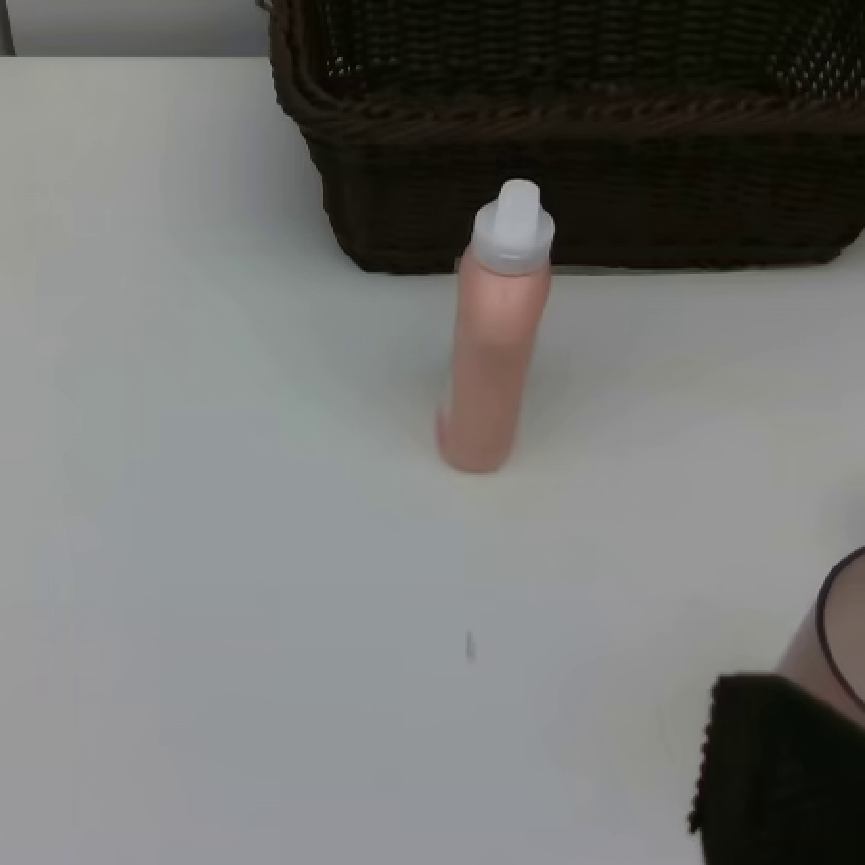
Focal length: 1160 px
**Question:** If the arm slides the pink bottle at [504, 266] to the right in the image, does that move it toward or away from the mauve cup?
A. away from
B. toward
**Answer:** B.

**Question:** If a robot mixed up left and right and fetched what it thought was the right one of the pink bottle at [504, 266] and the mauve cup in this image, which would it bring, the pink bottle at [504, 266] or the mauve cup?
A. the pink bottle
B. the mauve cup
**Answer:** A.

